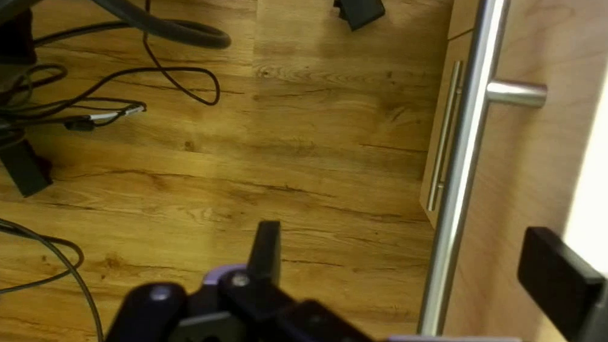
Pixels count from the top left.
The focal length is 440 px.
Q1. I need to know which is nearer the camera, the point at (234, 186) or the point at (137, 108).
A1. the point at (137, 108)

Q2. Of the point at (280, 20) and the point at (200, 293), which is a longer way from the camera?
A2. the point at (280, 20)

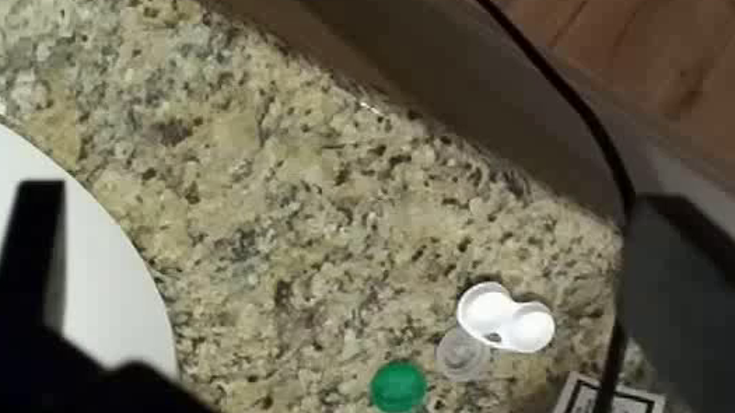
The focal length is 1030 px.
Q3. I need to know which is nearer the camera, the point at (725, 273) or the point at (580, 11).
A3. the point at (725, 273)

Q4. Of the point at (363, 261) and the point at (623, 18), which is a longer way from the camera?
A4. the point at (623, 18)

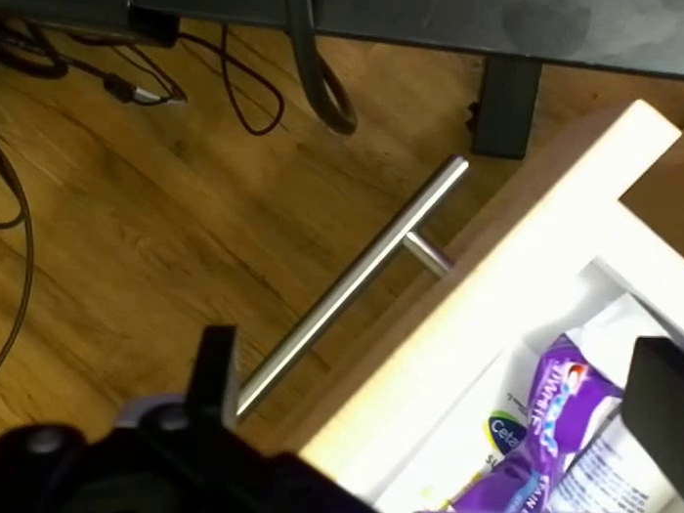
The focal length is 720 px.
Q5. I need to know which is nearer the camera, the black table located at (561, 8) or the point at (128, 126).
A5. the black table located at (561, 8)

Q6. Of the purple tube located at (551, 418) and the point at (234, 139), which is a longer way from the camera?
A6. the point at (234, 139)

